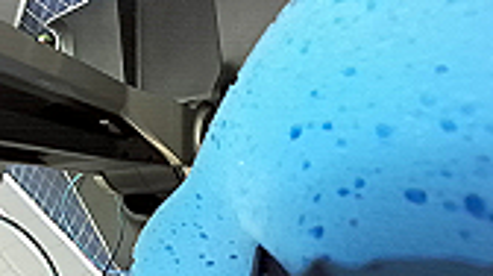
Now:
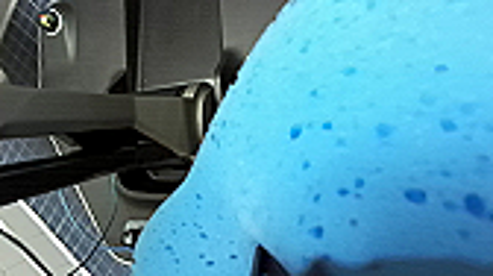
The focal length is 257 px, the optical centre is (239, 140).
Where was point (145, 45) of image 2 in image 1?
[143, 60]
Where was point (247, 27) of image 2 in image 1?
[246, 38]
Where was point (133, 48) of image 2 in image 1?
[131, 64]
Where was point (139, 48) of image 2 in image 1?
[137, 63]
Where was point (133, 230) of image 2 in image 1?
hidden
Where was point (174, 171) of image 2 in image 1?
hidden
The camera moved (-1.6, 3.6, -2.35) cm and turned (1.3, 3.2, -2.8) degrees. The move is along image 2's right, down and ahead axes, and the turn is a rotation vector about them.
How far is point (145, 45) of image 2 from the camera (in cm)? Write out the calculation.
Match in image 1: (143, 60)
Lens distortion: small
Without the rotation = (143, 60) rotated by (-1.3, -3.2, 2.8) degrees = (131, 60)
Disparity in y = 60 − 45 = 15 px
Pixels from centre = 60 − 140 = -80 px
Depth = (focal length × move down − pixels from centre × move ahead) ÷ disparity = (257 × 3.6 − (-80) × (-2.35)) ÷ 15 = (925.2 − 188) ÷ 15 = 737.2 ÷ 15 = 49.1 cm
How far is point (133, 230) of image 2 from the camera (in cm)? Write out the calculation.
Match in image 1: hidden, so can't triangulate
Depth ≈ 45.3 cm
